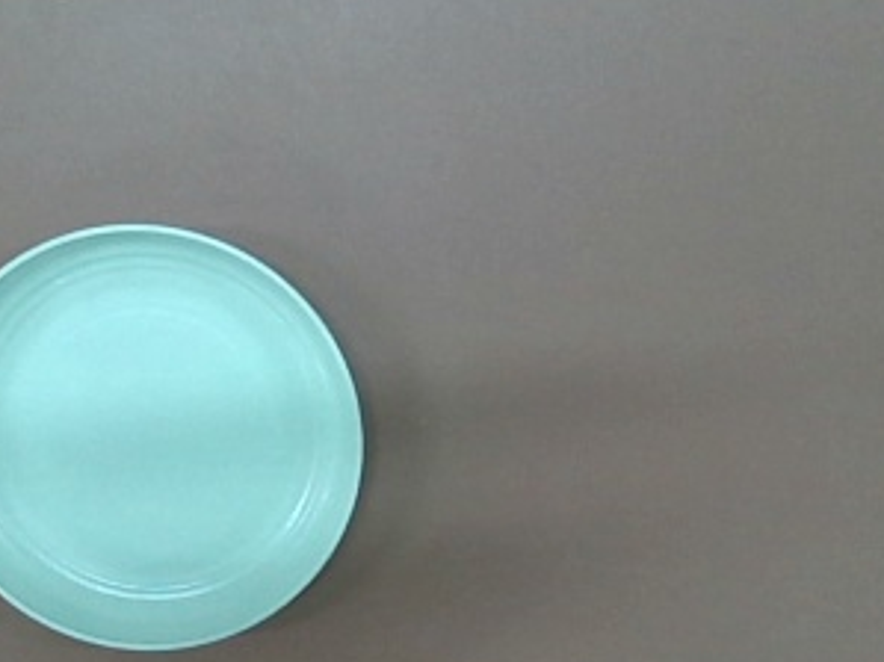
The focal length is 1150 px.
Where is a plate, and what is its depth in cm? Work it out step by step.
Position in the image: (143, 418)
Edge pixels: (143, 226), (143, 648)
Apparent size = 648 - 226 = 422 px
Physical size ~ 19.7 cm
Depth = focal length * physical size / apparent size = 1150 * 19.7 / 422 = 53.7 cm
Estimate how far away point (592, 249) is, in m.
0.518
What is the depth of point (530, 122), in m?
0.506
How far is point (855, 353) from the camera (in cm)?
52.9
